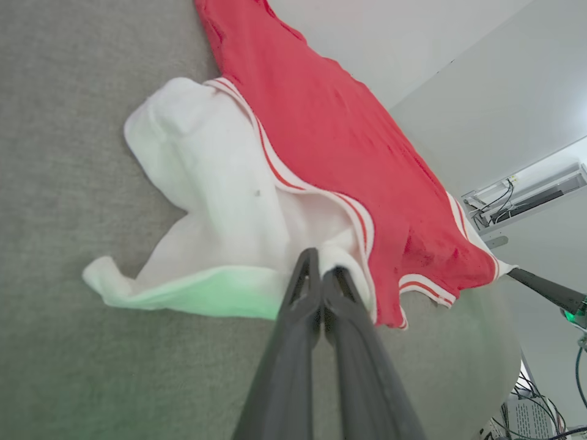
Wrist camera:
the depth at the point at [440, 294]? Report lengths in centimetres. 29.5 centimetres.
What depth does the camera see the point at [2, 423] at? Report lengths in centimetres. 9.7 centimetres.
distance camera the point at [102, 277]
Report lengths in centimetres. 12.0 centimetres.
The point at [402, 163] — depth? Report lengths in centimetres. 31.8 centimetres.
